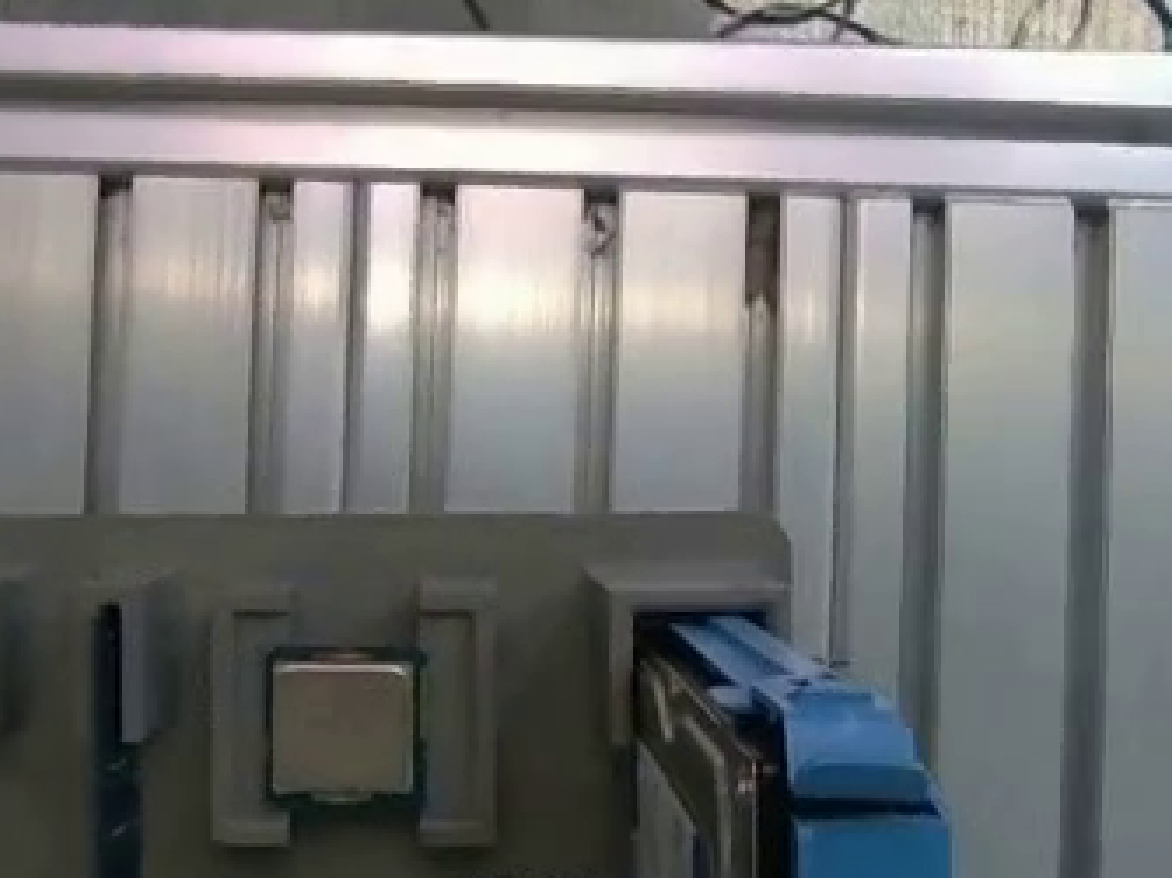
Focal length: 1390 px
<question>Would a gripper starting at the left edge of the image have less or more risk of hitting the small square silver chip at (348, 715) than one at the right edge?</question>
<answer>More</answer>
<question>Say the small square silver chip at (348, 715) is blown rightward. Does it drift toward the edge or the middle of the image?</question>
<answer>The middle</answer>
